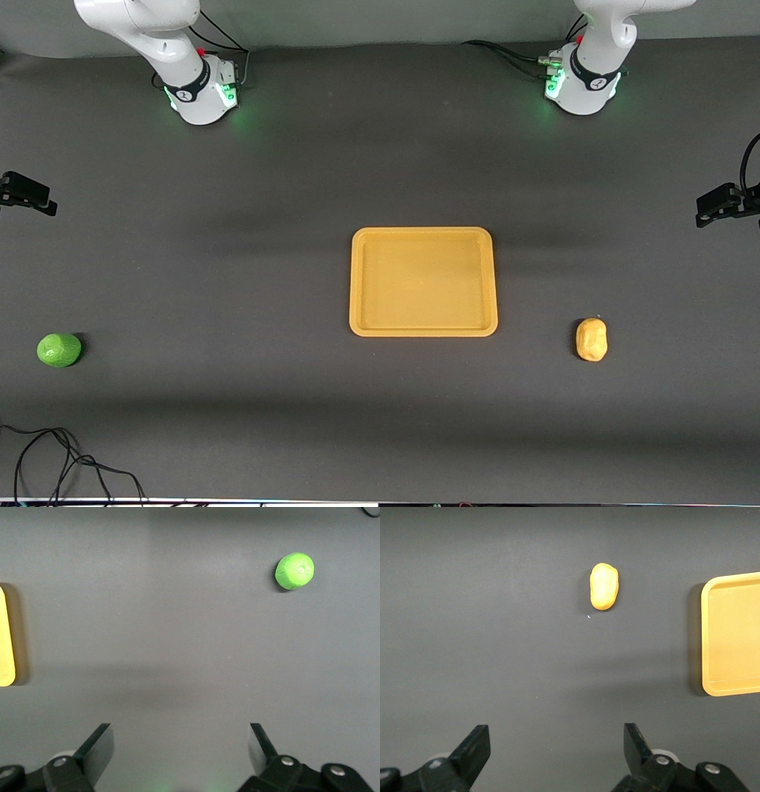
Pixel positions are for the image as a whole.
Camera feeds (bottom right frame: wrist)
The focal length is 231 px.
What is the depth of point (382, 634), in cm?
51.9
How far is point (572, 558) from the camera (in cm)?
49.0
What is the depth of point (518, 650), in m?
0.524
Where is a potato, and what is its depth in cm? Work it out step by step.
Position in the image: (605, 586)
Edge pixels: (604, 563), (604, 610)
Size in the image = 610 - 563 = 47 px
Actual size ~ 9.3 cm
Distance = focal length * actual size / size in the image = 231 * 9.3 / 47 = 45.7 cm
